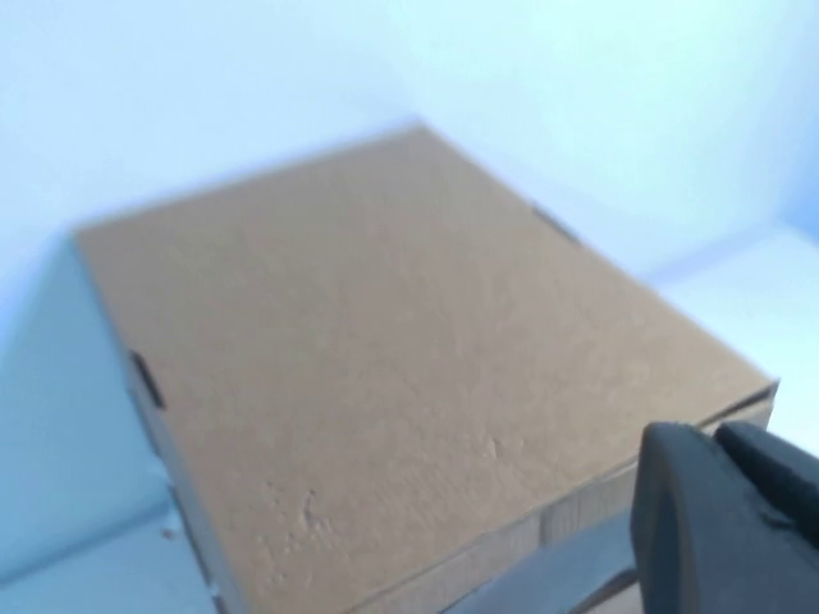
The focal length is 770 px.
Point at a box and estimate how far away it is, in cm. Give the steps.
Pixel: (413, 383)
Endpoints: (165, 456), (630, 281)
Span in the image = √((630 − 165)² + (456 − 281)²) = 497 px
Real span ≈ 29.2 cm
Distance from the camera = focal length × real span ÷ span in the image = 770 × 29.2 ÷ 497 = 45.2 cm
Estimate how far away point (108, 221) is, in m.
0.556
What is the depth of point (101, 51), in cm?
49.6
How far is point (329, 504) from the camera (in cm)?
36.0
